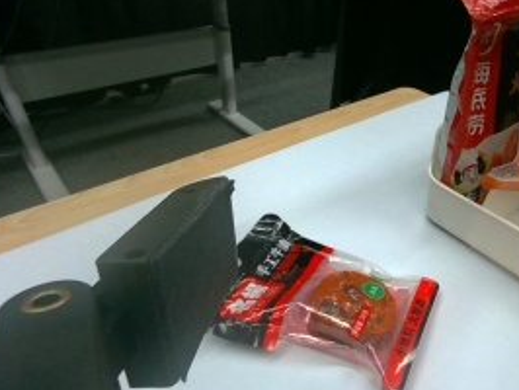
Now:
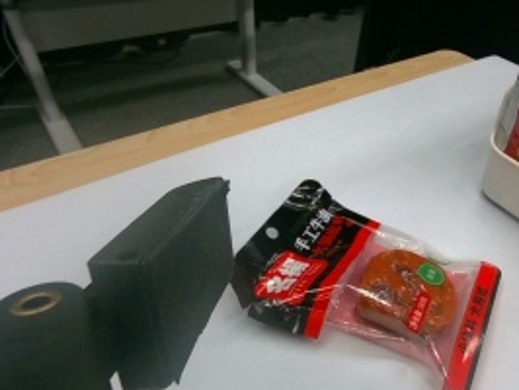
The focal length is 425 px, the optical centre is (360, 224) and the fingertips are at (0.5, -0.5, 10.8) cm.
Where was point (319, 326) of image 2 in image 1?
[275, 340]
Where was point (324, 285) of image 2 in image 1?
[279, 304]
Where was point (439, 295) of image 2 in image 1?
[380, 308]
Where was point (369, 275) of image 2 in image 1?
[319, 294]
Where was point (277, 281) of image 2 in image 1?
[240, 303]
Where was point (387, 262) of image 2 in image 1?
[335, 282]
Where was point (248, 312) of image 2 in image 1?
[213, 331]
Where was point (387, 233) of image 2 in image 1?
[339, 257]
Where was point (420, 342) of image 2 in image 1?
[362, 348]
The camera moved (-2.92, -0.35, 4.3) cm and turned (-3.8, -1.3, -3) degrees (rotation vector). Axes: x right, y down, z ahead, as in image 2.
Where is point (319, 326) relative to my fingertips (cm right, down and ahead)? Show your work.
Same point in image 1: (275, 340)
Lens distortion: small
Corrected for the turn = (275, 340) rotated by (3.8, 1.3, 3) degrees = (281, 306)
Shift in x = 281 − 319 = -38 px
Pixels from centre = 281 − 360 = -79 px
Depth = (focal length × move right − pixels from centre × move ahead) / shift = (425 × (-2.92) − (-79) × 4.3) / (-38) = (-1241 − (-339.7)) / (-38) = -901.3 / (-38) = 23.7 cm
Right of the camera = (x − centre x) × depth / focal length = (319 − 360) × 23.7 / 425 = -2.3 cm
Down from the camera = (y − centre y) × depth / focal length = (326 − 224) × 23.7 / 425 = 5.7 cm
Offset = (right, down, depth) − fingertips = (-2.3, 5.7, 23.7) − (0.5, -0.5, 10.8) = (-2.8, 6.2, 12.9) cm
Would closing now pinch that exact spot? no
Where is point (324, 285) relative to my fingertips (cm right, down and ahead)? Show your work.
Same point in image 1: (279, 304)
Lens distortion: small
Corrected for the turn = (279, 304) rotated by (3.8, 1.3, 3) degrees = (286, 271)
Shift in x = 286 − 324 = -38 px
Pixels from centre = 286 − 360 = -74 px
Depth = (focal length × move right − pixels from centre × move ahead) / shift = (425 × (-2.92) − (-74) × 4.3) / (-38) = (-1241 − (-318.2)) / (-38) = -922.8 / (-38) = 24.3 cm
Right of the camera = (x − centre x) × depth / focal length = (324 − 360) × 24.3 / 425 = -2.1 cm
Down from the camera = (y − centre y) × depth / focal length = (285 − 224) × 24.3 / 425 = 3.5 cm
Offset = (right, down, depth) − fingertips = (-2.1, 3.5, 24.3) − (0.5, -0.5, 10.8) = (-2.6, 4.0, 13.5) cm
Would closing now pinch that exact spot? no
